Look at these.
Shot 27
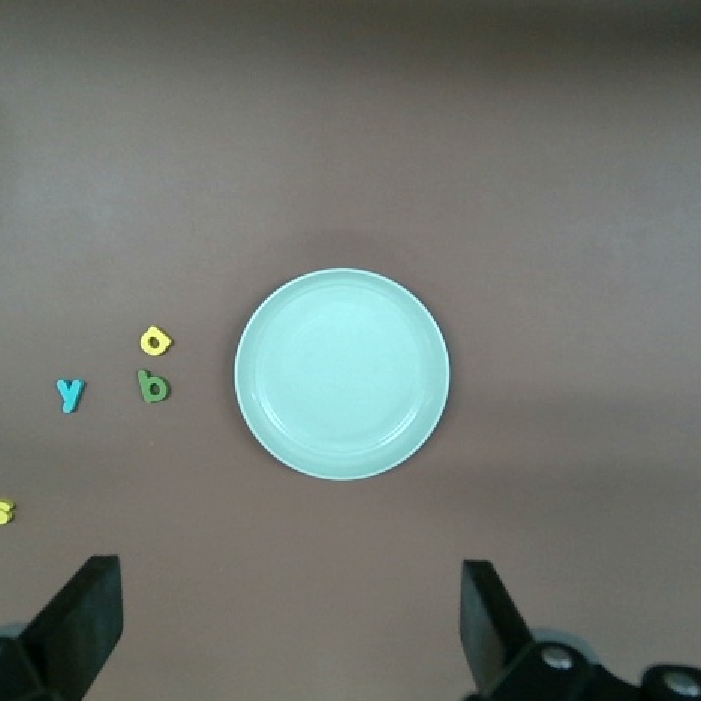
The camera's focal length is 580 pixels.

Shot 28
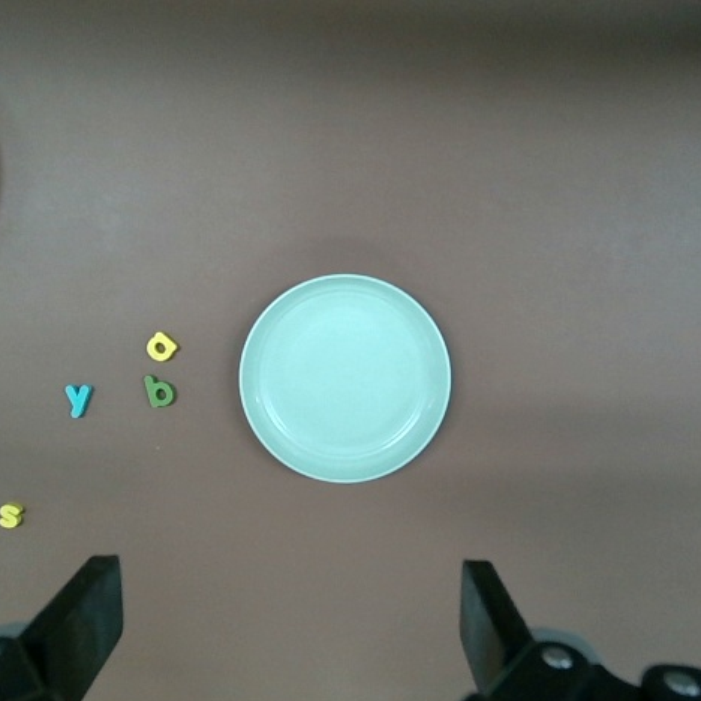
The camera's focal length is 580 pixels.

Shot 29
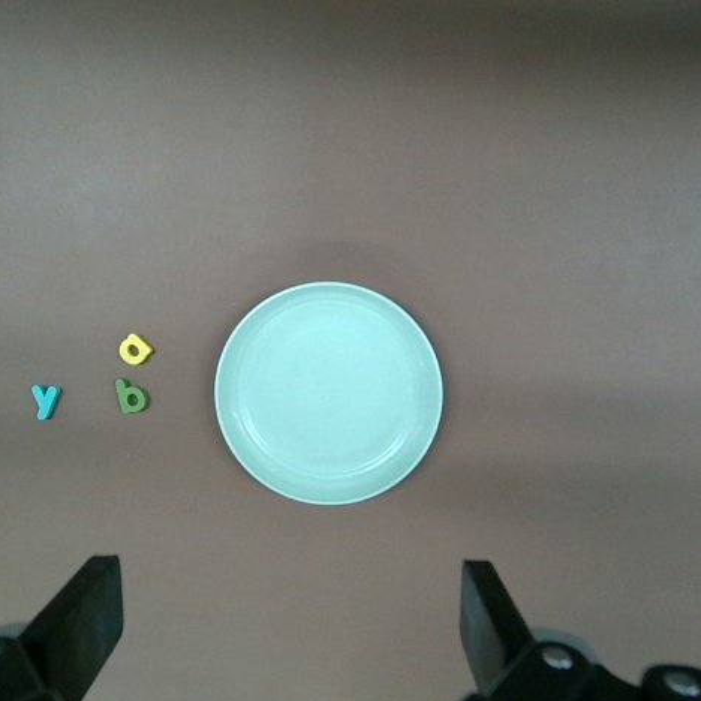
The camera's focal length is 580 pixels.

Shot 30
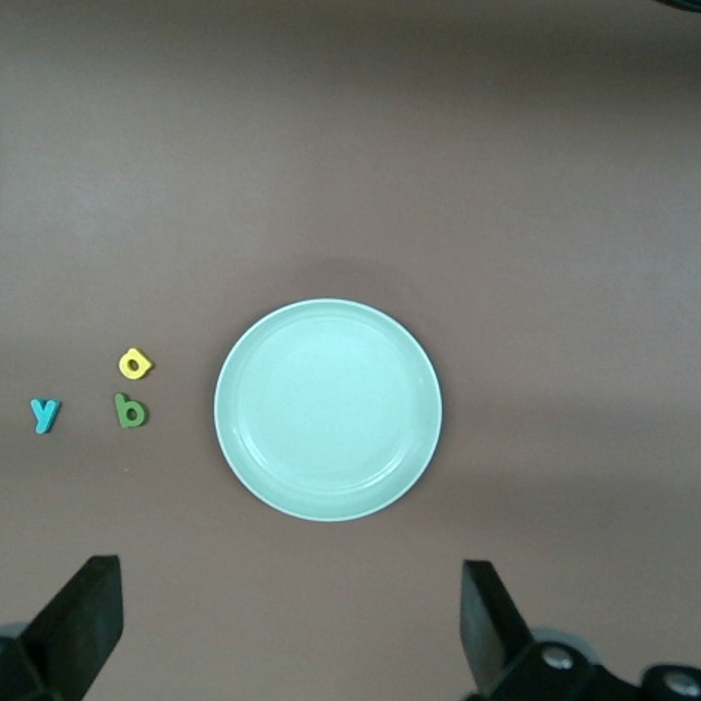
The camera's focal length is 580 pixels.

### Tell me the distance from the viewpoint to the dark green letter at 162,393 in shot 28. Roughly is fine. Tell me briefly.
Roughly 579 mm from the viewpoint.

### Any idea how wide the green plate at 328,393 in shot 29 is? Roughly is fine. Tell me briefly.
That'd be about 201 mm.

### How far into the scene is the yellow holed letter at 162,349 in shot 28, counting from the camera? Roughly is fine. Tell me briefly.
About 574 mm.

